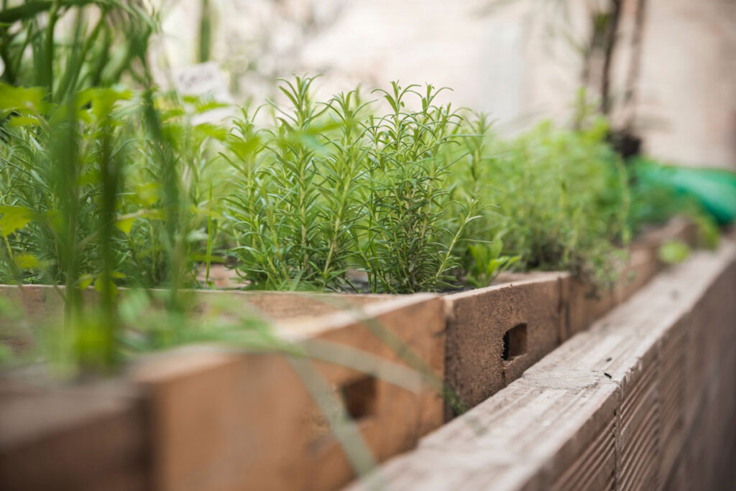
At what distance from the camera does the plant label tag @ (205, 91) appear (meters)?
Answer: 1.196 m
